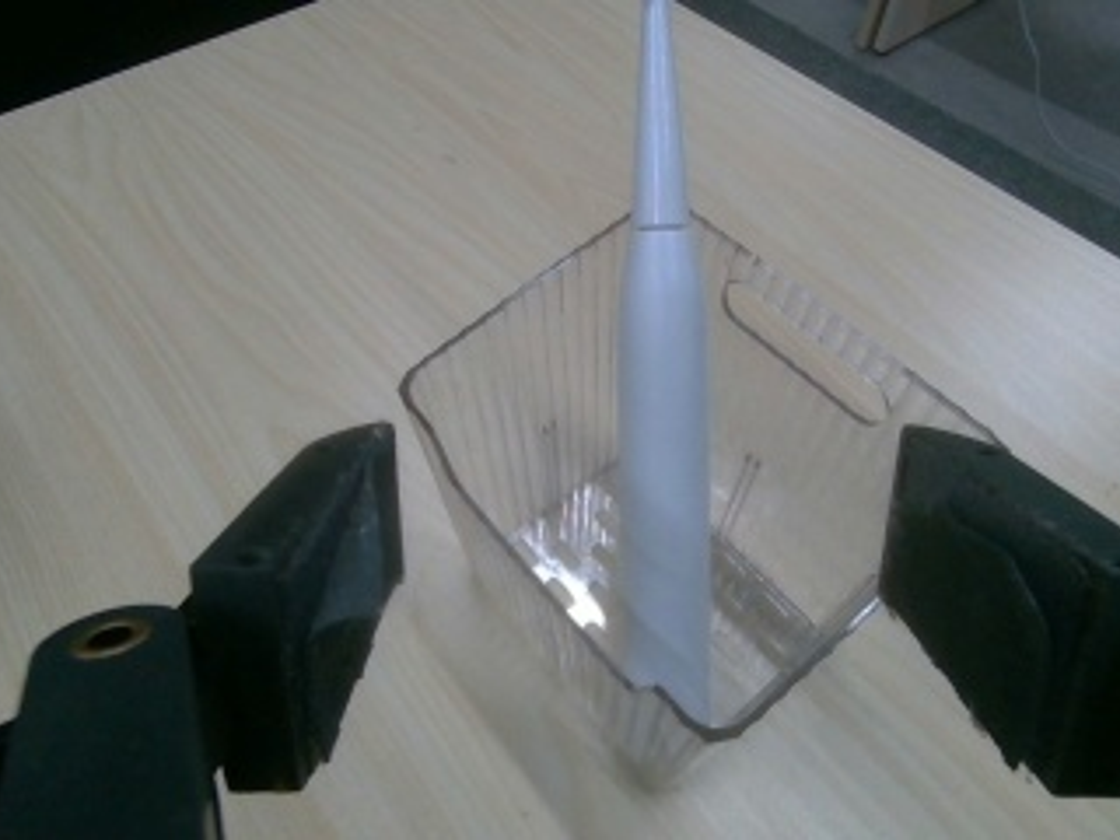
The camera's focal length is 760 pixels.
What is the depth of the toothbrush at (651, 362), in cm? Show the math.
Physical size ≈ 2.2 cm
Endpoints: (621, 362), (705, 362)
Size in pixels = 705 − 621 = 84 px
Distance from the camera = focal length × physical size ÷ size in pixels = 760 × 2.2 ÷ 84 = 19.9 cm
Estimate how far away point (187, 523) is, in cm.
27.7
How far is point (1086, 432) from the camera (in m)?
0.303
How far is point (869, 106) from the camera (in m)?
1.370
